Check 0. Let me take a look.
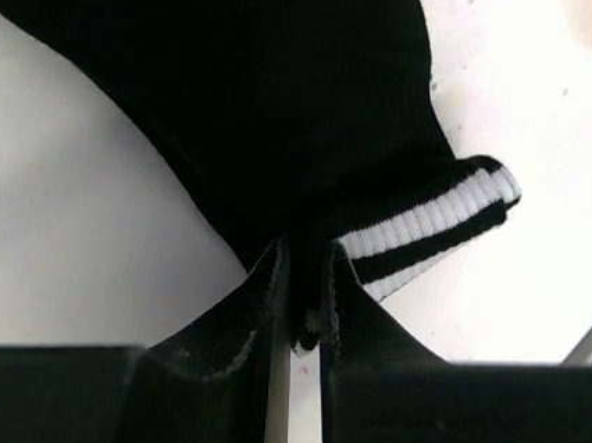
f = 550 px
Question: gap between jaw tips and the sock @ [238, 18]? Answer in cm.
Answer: 6.4 centimeters

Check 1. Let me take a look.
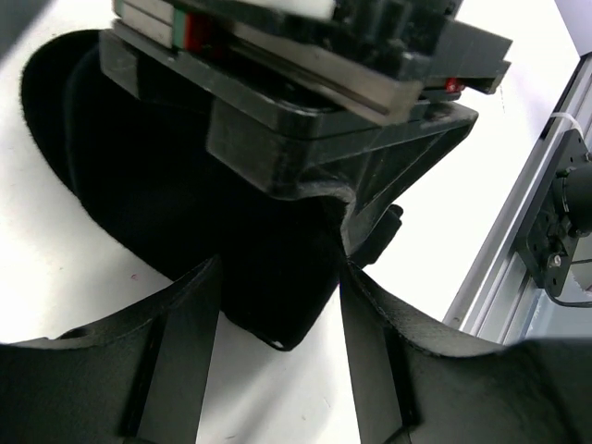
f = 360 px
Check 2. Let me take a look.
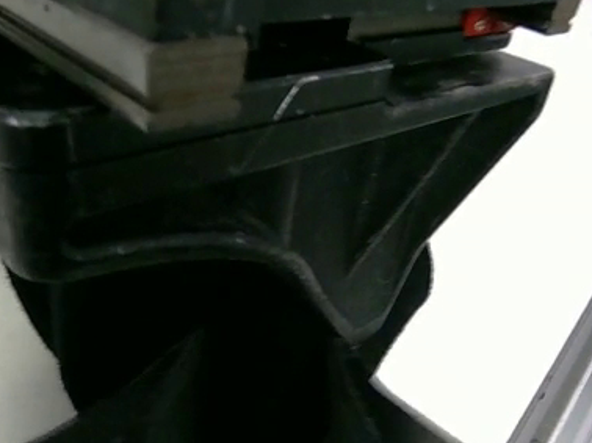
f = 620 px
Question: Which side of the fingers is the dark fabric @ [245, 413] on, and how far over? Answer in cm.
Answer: 0.5 centimeters left

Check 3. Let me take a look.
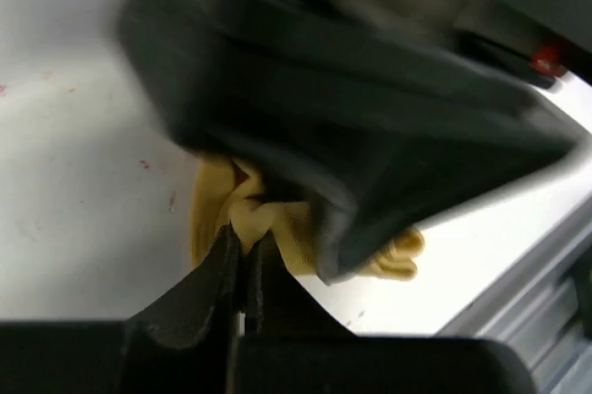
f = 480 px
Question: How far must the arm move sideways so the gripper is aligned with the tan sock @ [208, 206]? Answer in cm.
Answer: 1.3 centimeters left

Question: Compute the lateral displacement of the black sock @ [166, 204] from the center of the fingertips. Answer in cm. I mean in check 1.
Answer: 5.0 centimeters left

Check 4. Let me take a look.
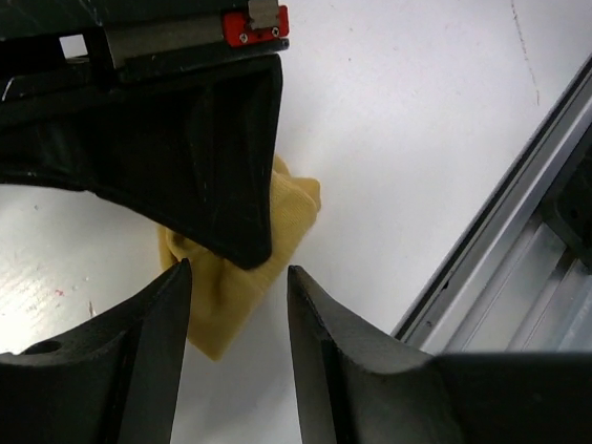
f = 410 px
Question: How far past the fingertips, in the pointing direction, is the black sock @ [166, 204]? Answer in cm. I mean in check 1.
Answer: 2.5 centimeters

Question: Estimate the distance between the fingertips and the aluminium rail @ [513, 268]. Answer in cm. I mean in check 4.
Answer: 16.7 centimeters

